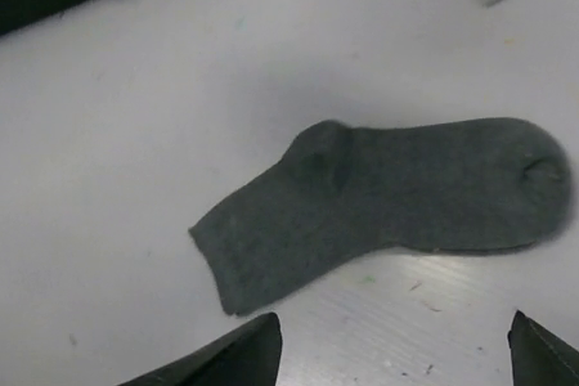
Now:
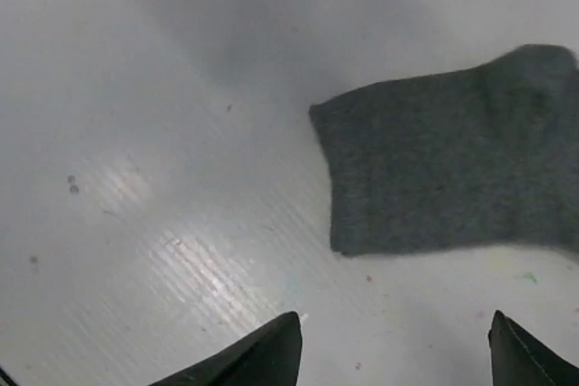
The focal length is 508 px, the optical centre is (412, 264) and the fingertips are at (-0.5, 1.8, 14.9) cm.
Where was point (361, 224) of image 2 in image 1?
[239, 290]
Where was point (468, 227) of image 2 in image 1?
[311, 262]
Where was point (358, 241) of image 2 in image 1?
[241, 302]
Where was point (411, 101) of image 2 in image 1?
[249, 199]
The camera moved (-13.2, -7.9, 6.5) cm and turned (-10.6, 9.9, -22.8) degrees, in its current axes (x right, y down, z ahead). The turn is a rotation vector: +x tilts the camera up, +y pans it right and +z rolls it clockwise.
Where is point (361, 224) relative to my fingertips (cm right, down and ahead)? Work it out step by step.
Same point in image 1: (239, 290)
Lens distortion: small
Without the rotation = (239, 290) rotated by (10.6, -9.9, 22.8) degrees = (154, 101)
Parallax in x = 154 − 361 = -207 px
Pixels from centre = 154 − 412 = -258 px
Depth = (focal length × move right − pixels from centre × move ahead) ÷ parallax = (508 × (-13.2) − (-258) × 6.5) ÷ (-207) = (-6705.6 − (-1677)) ÷ (-207) = -5028.6 ÷ (-207) = 24.3 cm
Right of the camera = (x − centre x) × depth ÷ focal length = (361 − 412) × 24.3 ÷ 508 = -2.4 cm
Down from the camera = (y − centre y) × depth ÷ focal length = (224 − 264) × 24.3 ÷ 508 = -1.9 cm
From the fingertips = (right, down, depth) − fingertips = (-2.4, -1.9, 24.3) − (-0.5, 1.8, 14.9) = (-1.9, -3.7, 9.4) cm
If I closed now, would that point be between the fingertips? no
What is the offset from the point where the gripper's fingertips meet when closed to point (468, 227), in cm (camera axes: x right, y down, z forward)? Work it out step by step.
Same point in image 1: (311, 262)
Lens distortion: small
Without the rotation = (311, 262) rotated by (10.6, -9.9, 22.8) degrees = (243, 106)
Parallax in x = 243 − 468 = -225 px
Pixels from centre = 243 − 412 = -169 px
Depth = (focal length × move right − pixels from centre × move ahead) ÷ parallax = (508 × (-13.2) − (-169) × 6.5) ÷ (-225) = (-6705.6 − (-1098.5)) ÷ (-225) = -5607.1 ÷ (-225) = 24.9 cm
Right of the camera = (x − centre x) × depth ÷ focal length = (468 − 412) × 24.9 ÷ 508 = 2.7 cm
Down from the camera = (y − centre y) × depth ÷ focal length = (227 − 264) × 24.9 ÷ 508 = -1.8 cm
From the fingertips = (right, down, depth) − fingertips = (2.7, -1.8, 24.9) − (-0.5, 1.8, 14.9) = (3.2, -3.6, 10.0) cm
If I closed now, would that point be between the fingertips? no
